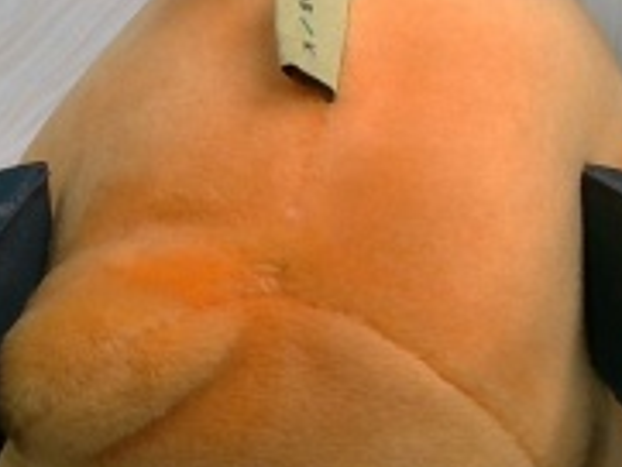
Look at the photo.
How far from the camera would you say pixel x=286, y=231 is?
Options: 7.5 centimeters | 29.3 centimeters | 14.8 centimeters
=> 7.5 centimeters
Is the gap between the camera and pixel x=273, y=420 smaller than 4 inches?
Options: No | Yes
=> Yes
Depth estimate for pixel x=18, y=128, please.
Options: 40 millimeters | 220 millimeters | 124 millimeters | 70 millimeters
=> 220 millimeters
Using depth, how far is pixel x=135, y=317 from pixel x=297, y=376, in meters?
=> 0.016 meters
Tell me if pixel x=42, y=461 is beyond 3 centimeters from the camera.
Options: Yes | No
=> Yes
